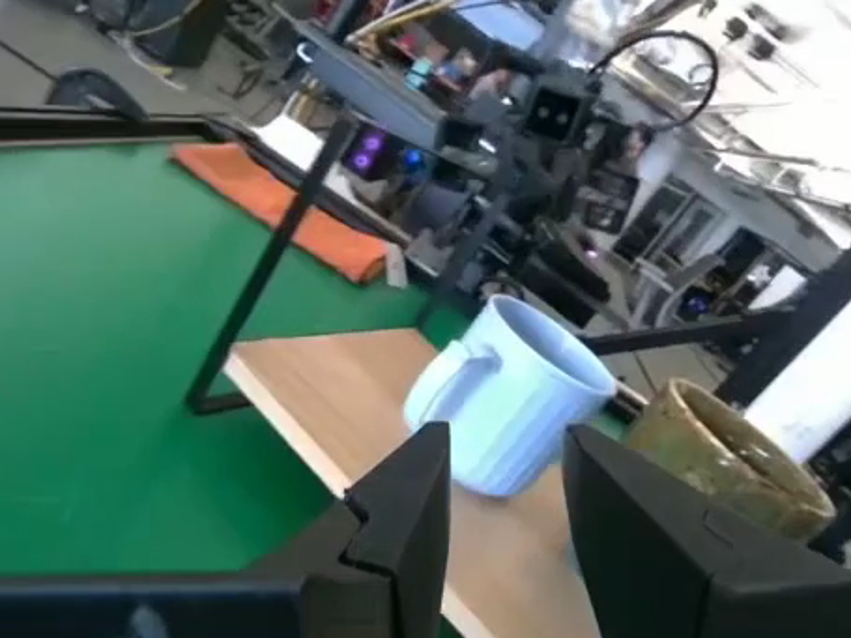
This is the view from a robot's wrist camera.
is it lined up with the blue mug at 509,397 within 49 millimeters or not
no
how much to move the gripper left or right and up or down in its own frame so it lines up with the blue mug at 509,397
0.017 meters right / 0.077 meters down
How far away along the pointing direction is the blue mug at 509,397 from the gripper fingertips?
0.186 meters
